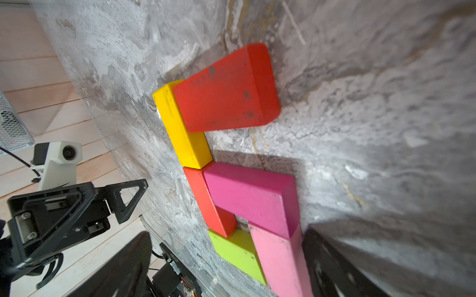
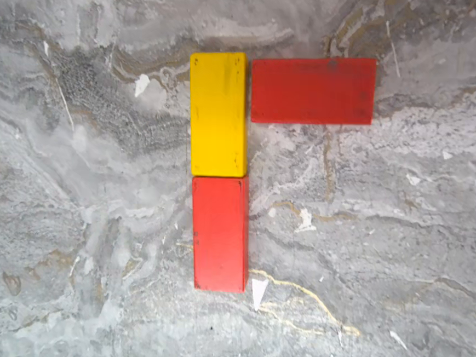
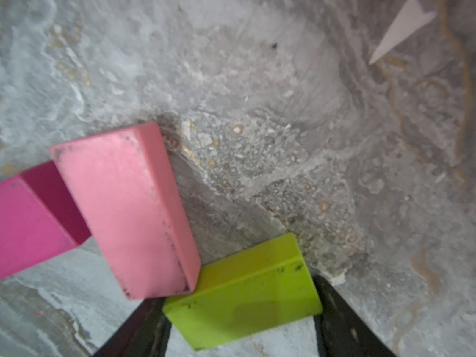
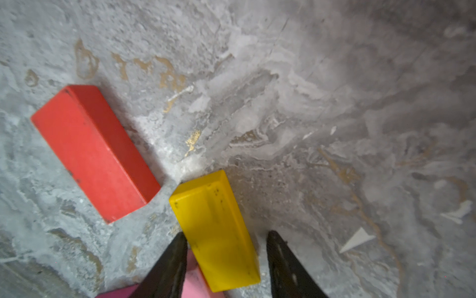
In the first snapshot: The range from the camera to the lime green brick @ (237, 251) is 14.0cm.
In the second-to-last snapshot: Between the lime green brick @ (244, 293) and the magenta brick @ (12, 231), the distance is 8.4cm.
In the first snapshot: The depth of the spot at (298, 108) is 7.1cm.
